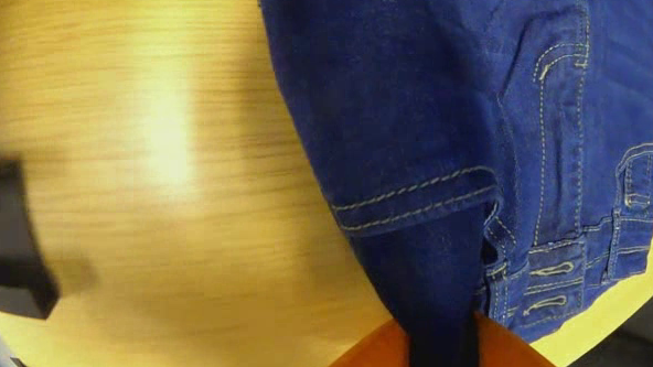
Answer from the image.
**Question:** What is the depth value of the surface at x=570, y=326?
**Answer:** 20.9 cm

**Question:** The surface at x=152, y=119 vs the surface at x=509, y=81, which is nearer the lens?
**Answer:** The surface at x=152, y=119

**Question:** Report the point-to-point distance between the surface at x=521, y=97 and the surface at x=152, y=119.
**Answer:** 15.2 cm

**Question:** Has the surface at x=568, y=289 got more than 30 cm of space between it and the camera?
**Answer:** No

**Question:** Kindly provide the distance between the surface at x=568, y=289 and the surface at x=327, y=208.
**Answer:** 16.1 cm

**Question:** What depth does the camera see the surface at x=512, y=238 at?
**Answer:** 14.6 cm

